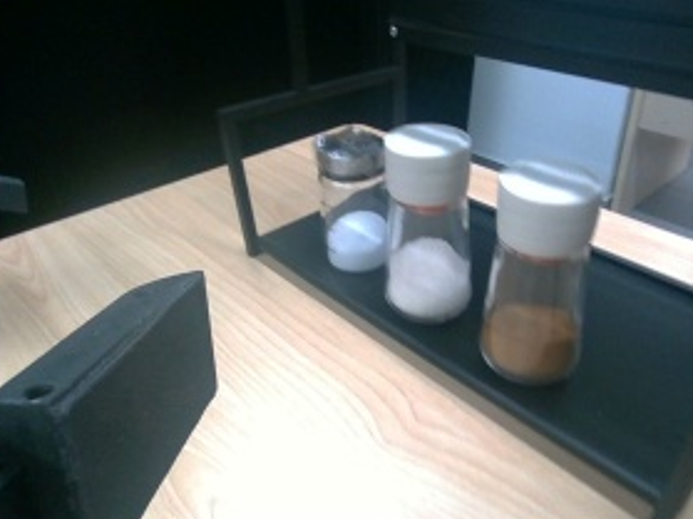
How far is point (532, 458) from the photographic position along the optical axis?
32.4 cm

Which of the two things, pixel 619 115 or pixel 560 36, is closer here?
pixel 560 36

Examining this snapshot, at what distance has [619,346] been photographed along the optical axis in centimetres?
37.3

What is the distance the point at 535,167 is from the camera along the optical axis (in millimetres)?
299

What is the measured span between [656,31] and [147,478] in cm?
38.2

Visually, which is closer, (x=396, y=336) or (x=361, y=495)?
(x=361, y=495)

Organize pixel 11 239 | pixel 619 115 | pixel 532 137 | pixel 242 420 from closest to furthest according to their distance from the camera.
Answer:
pixel 242 420 → pixel 11 239 → pixel 619 115 → pixel 532 137

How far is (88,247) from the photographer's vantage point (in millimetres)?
565

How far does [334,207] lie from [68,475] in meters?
0.388

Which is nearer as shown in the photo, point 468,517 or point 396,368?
point 468,517

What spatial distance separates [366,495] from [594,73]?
0.328m

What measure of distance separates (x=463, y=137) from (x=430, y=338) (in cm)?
14.9

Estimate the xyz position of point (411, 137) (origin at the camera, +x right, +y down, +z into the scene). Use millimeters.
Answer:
(42, -78, 346)

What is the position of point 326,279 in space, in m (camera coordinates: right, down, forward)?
(-0.015, 0.017, 0.471)

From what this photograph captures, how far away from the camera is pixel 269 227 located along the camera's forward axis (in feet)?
1.920

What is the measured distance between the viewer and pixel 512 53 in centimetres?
42.0

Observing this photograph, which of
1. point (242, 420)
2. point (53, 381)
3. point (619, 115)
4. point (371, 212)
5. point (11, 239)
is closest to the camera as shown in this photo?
point (53, 381)

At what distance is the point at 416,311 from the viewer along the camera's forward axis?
40.1 centimetres

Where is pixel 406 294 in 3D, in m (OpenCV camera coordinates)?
(0.045, 0.026, 0.401)

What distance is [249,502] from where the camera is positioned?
12.60 inches

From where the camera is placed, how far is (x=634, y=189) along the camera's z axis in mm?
1743

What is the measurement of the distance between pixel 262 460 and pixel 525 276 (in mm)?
197
